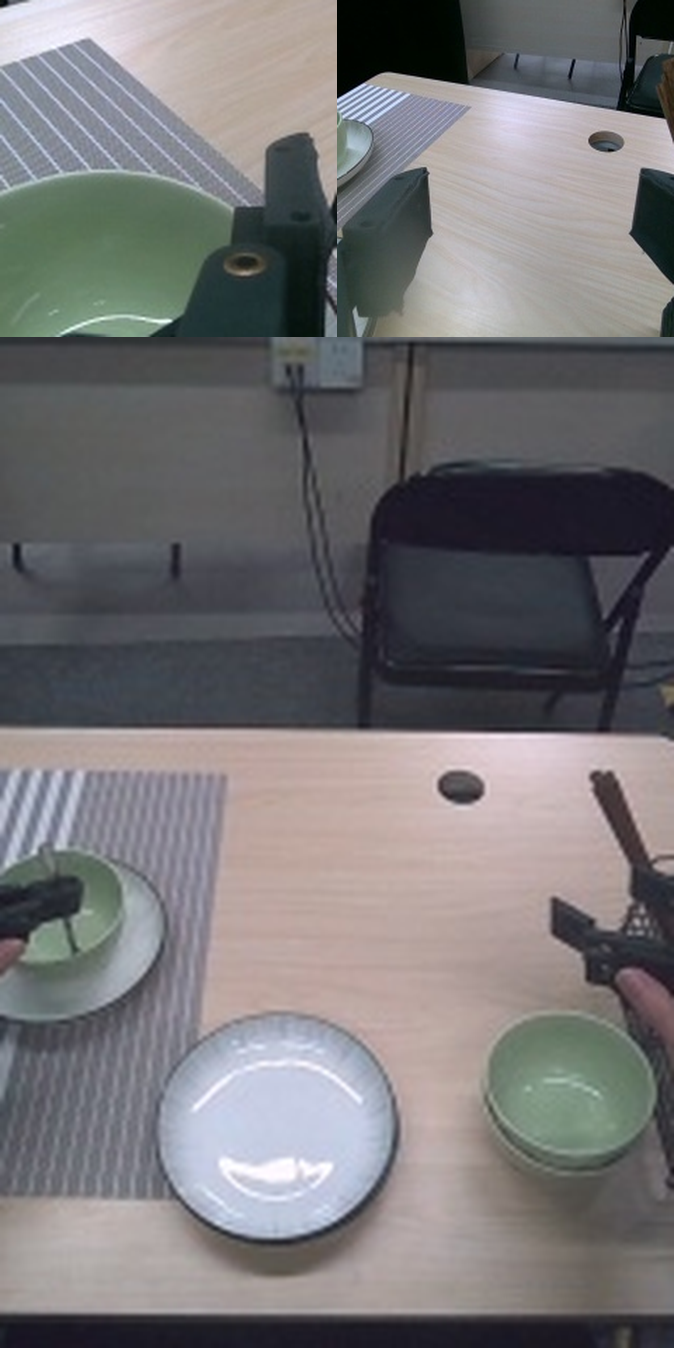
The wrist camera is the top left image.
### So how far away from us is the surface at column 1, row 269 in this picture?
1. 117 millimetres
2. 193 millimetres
2.

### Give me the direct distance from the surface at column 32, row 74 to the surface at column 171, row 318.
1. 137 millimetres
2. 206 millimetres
2.

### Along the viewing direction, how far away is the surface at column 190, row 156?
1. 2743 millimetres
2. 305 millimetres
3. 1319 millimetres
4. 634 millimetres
2.

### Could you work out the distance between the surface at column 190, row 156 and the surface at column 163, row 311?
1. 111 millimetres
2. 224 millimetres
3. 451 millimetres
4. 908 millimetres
1.

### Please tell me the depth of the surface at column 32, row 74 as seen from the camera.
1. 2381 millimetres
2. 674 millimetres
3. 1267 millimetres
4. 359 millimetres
4.

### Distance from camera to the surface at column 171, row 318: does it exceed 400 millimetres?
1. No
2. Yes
1.

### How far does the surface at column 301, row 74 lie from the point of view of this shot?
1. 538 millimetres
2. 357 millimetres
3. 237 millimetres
2.

